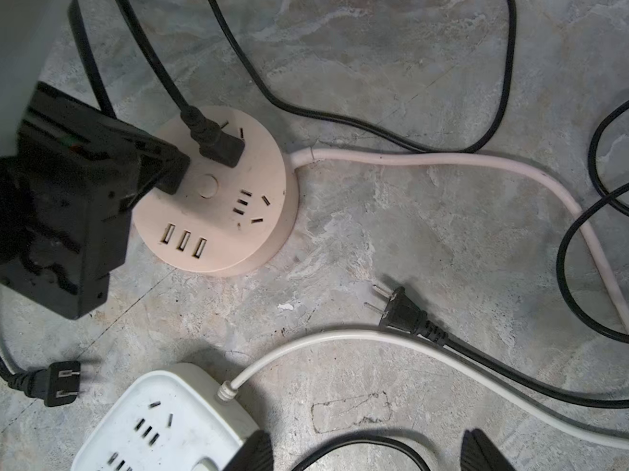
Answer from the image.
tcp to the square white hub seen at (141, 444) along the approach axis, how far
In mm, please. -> 70 mm.
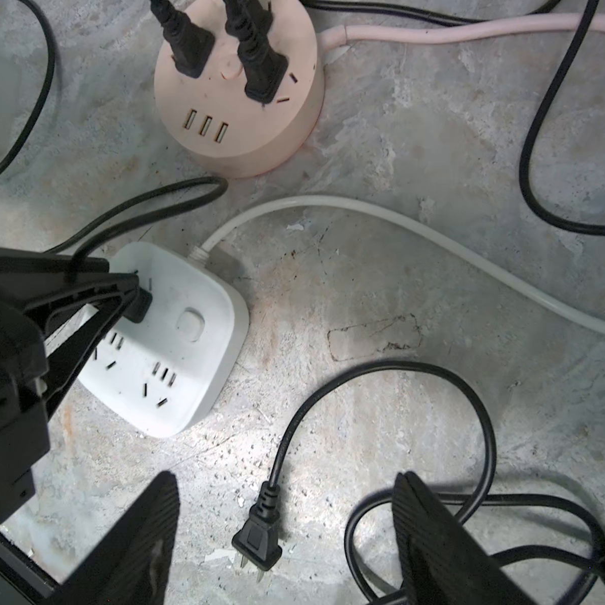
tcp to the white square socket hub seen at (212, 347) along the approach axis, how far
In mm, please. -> 105 mm.
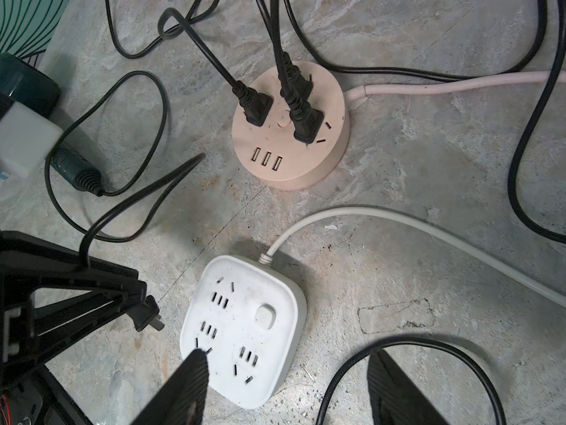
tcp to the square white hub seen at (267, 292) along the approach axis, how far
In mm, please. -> 104 mm.
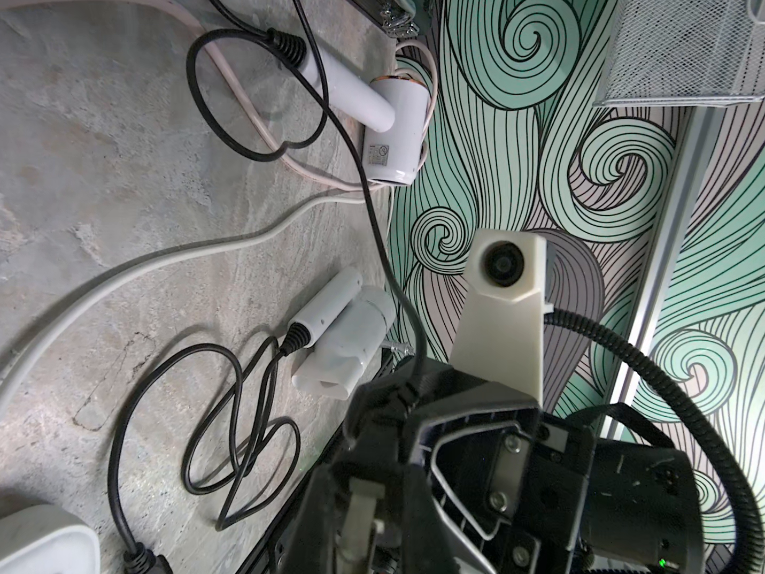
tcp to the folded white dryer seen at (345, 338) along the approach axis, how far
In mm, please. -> 268 mm.
